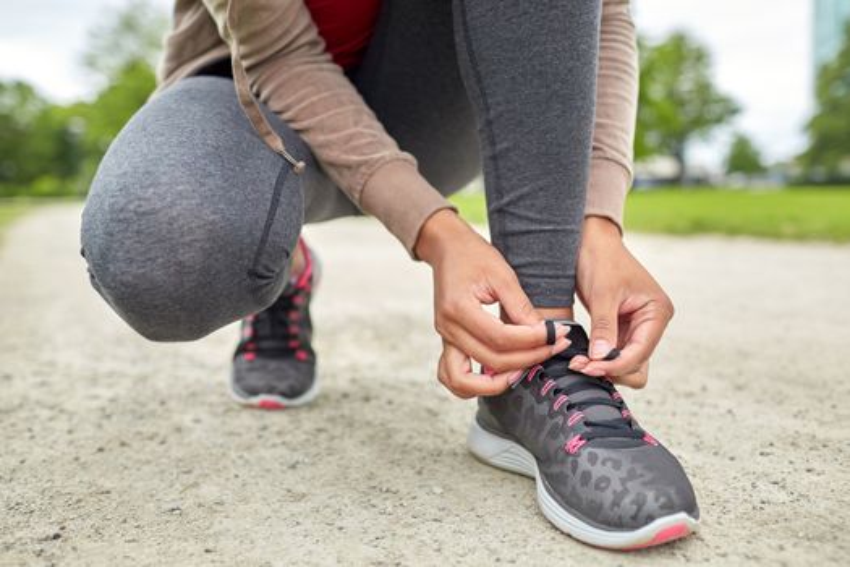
**Question:** Quick check: how far is the gray running shoe seen at column 585, row 456 from the sleeve cuff seen at column 402, row 200, in metres?
**Answer:** 0.247 meters

**Question:** What's the depth of the shoe sole seen at column 559, row 512 in this frame, in metres?
**Answer:** 0.900 meters

**Question:** At what distance from the camera does the sleeve cuff seen at column 402, row 200 appear, in metres?
**Answer:** 0.958 meters

**Question:** Tell me the distance from the viewpoint to the gray running shoe seen at column 585, row 456. [metres]
**Answer:** 0.902 meters

**Question:** How far does the camera sit from the spot at pixel column 214, row 242, in metres?
**Answer:** 0.932 meters

